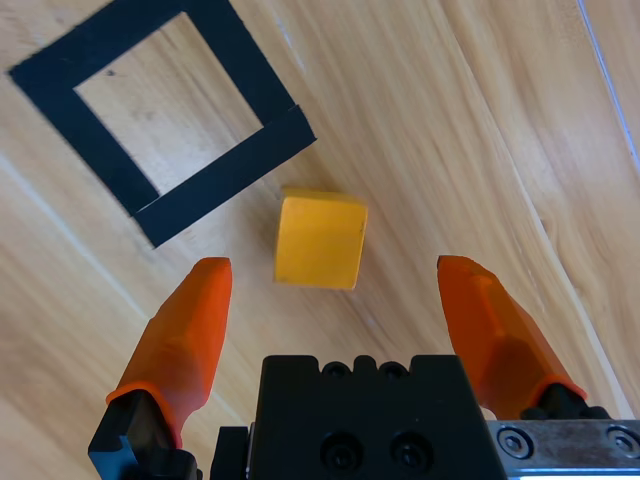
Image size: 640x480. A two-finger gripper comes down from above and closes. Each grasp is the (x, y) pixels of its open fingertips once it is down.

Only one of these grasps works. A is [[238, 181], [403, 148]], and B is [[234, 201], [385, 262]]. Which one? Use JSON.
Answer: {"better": "B", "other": "slips"}

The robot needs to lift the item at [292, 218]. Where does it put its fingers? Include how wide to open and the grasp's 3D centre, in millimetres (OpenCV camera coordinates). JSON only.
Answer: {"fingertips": [[254, 226], [371, 238]], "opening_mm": 62, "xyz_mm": [-3, -8, 206]}

